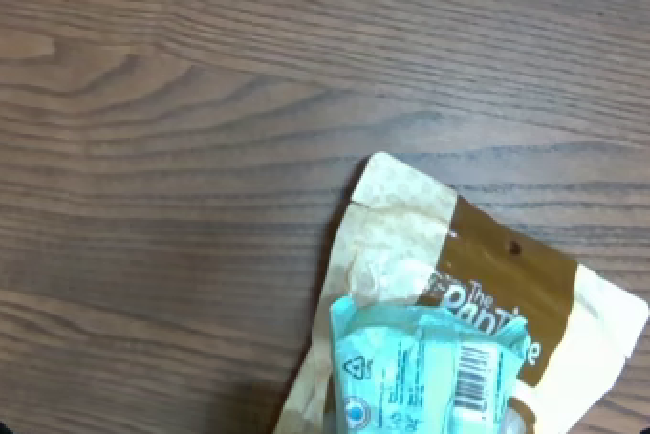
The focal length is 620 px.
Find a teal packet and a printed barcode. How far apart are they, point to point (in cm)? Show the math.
Teal packet: at (425, 371), depth: about 24.3 cm
Printed barcode: at (476, 358), depth: about 24.5 cm
Difference in the image plane: about 2.1 cm
Depth difference = 24.5 - 24.3 = 0.2 cm
Straight-line distance = sqrt(difference in the image plane^2 + depth difference^2) = sqrt(2.1^2 + 0.2^2) = 2.1 cm
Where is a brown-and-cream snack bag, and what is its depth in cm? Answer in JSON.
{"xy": [421, 253], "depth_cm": 26.2}
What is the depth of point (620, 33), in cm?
29.6
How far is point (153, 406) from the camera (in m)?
0.298
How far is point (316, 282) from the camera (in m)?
0.297
